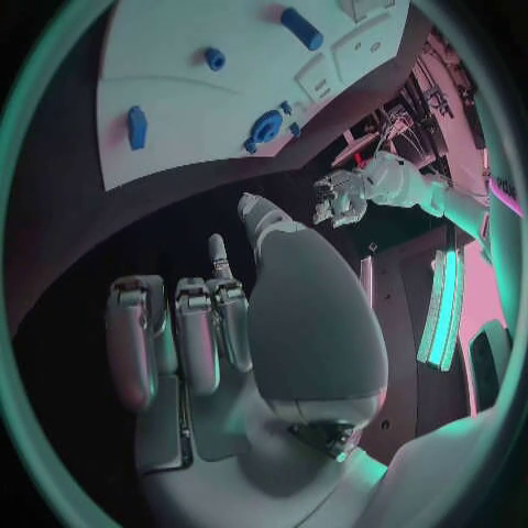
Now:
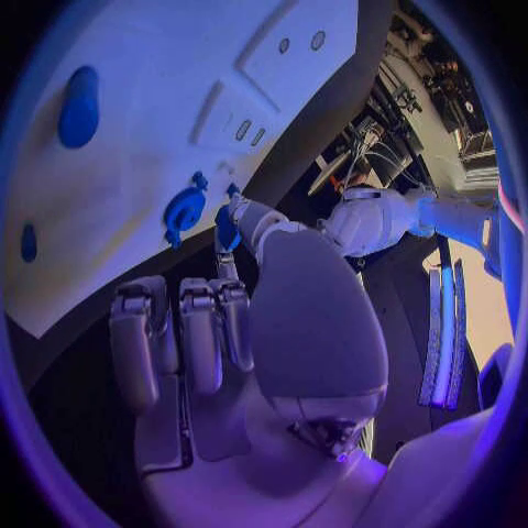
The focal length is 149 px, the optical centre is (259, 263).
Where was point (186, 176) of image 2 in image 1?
[277, 101]
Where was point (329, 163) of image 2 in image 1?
[356, 139]
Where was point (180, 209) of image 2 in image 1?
[266, 124]
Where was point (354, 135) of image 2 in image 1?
[384, 119]
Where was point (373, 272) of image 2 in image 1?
[383, 256]
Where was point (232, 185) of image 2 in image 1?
[294, 123]
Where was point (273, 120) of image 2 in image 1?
[336, 85]
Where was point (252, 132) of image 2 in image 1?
[323, 88]
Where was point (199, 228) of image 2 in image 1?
[260, 151]
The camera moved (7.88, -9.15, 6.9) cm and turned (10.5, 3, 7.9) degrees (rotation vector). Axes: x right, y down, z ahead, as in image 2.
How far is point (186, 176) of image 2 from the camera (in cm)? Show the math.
Match in image 1: (277, 101)
Lens distortion: too large to triangulate
Estimated depth ≈ 14.9 cm
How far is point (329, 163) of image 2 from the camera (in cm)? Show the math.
Match in image 1: (356, 139)
Lens distortion: too large to triangulate
Estimated depth ≈ 128.3 cm
